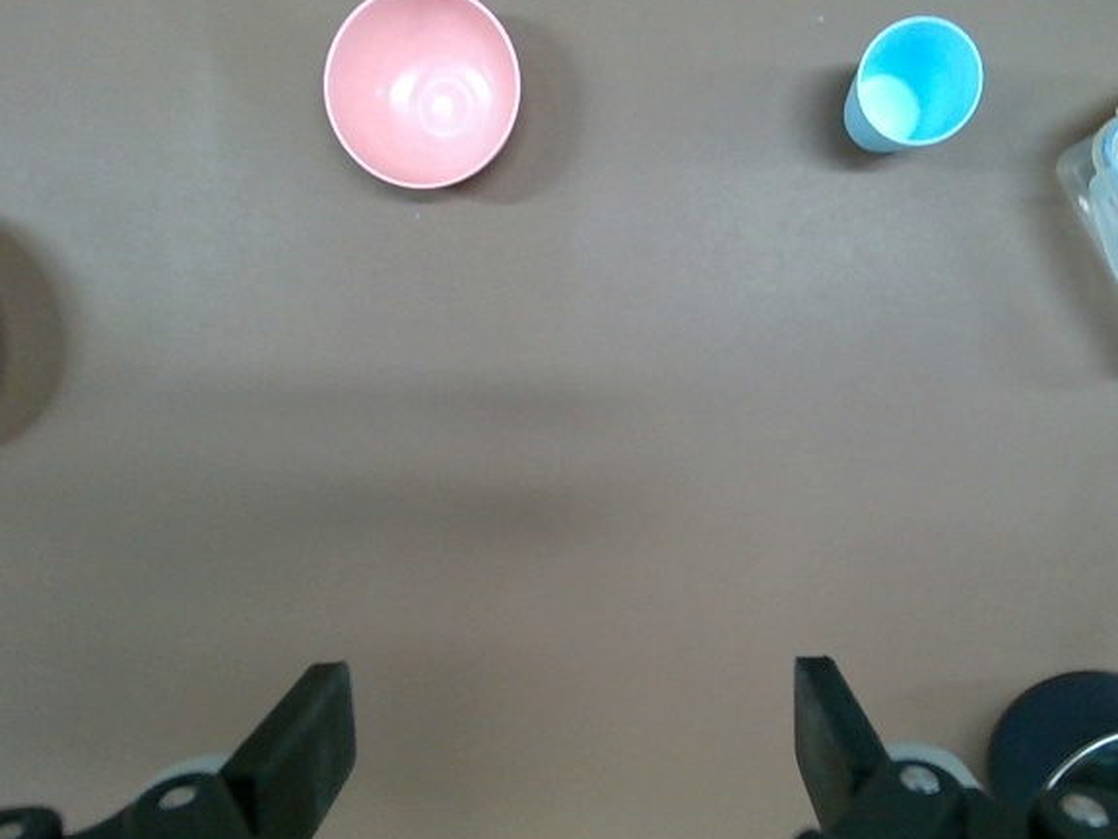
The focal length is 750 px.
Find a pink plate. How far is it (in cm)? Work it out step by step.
Pixel: (420, 72)
Edge pixels: (325, 85), (519, 85)
Size in the image = 519 - 325 = 194 px
Actual size ≈ 13.4 cm
Depth = focal length × actual size / size in the image = 750 × 13.4 / 194 = 51.8 cm
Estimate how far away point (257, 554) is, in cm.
61.6
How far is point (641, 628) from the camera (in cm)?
60.3
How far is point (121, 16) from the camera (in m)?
0.564
